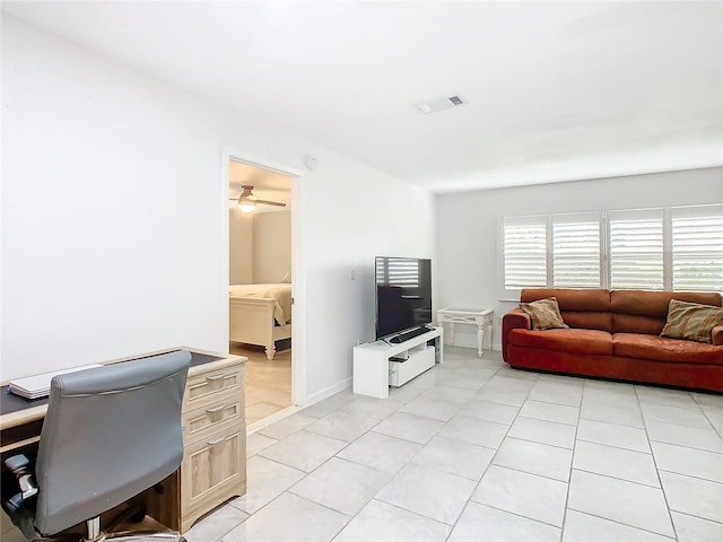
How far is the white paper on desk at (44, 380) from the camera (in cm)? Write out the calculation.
Edges: (8, 385), (102, 366)
Real span ≈ 39.3 cm
Span in pixels = sqrt((102 - 8)^2 + (385 - 366)^2) = 96 px
Focal length ≈ 400 px
Distance = focal length * real span / span in pixels = 400 * 39.3 / 96 = 163.7 cm
